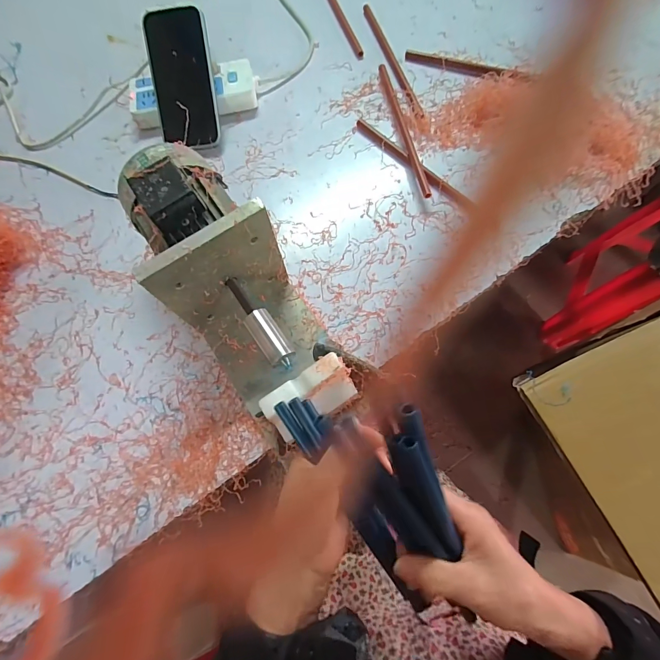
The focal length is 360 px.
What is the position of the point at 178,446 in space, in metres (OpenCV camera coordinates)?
(-0.153, 0.118, 0.366)

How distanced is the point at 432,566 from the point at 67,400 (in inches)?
15.18

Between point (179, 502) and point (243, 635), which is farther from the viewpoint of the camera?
point (179, 502)

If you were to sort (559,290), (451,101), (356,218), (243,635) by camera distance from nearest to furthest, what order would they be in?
(243,635) < (356,218) < (451,101) < (559,290)

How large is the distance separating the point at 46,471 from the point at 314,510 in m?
0.288

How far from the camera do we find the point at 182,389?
385 mm

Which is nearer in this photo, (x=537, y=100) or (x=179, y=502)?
(x=179, y=502)

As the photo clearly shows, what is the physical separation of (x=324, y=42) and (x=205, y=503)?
63.6 centimetres

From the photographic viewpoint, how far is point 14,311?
0.424 meters

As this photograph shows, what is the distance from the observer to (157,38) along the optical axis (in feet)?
1.467

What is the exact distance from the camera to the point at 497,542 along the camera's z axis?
10.26 inches

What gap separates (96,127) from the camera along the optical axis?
508 millimetres

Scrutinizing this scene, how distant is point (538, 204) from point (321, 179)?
0.269 m

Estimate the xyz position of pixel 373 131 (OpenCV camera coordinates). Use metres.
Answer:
(0.058, -0.264, 0.481)

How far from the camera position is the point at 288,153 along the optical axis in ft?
1.580

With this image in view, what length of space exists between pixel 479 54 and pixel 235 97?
35.1 cm

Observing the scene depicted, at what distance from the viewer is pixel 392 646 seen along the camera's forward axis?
1.062ft

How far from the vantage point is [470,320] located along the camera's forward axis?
1.144 m

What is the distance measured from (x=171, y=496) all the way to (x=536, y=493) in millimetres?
1039

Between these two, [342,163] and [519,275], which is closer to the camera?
[342,163]

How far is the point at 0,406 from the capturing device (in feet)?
1.262

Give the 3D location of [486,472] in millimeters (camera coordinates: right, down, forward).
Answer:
(452, 413, 1047)

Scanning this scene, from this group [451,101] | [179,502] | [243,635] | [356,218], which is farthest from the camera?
[451,101]
